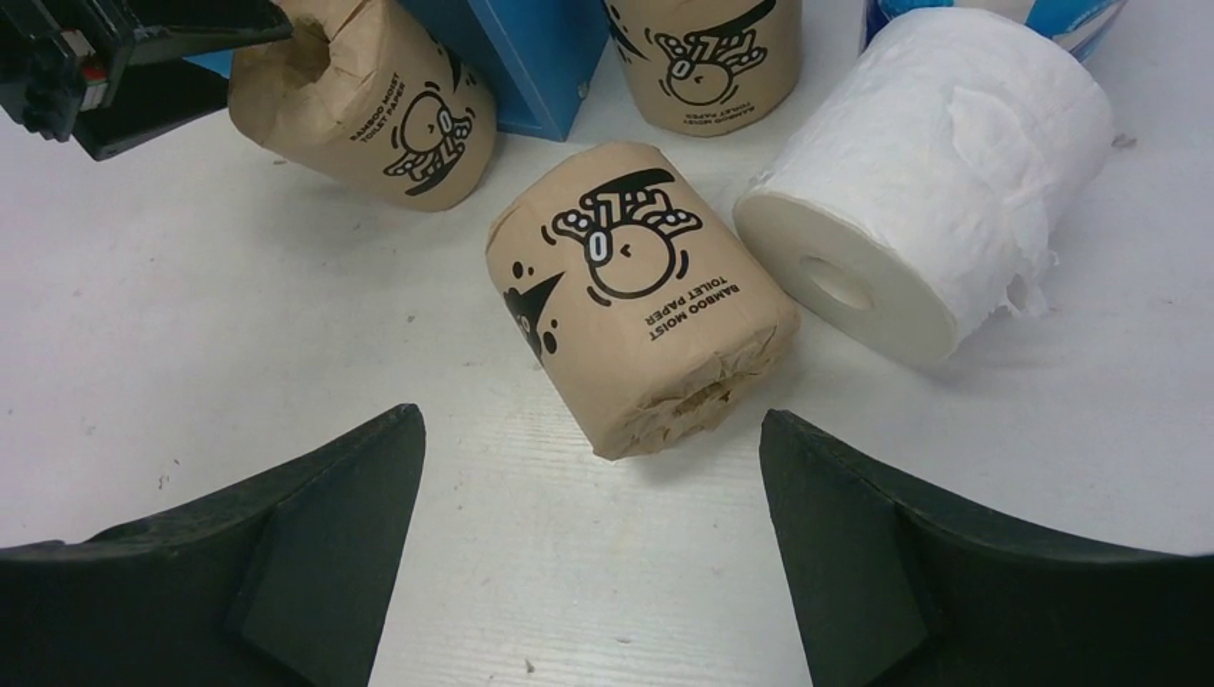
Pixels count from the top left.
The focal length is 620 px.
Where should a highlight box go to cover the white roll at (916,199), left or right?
Right
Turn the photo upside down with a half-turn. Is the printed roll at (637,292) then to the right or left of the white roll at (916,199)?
Right
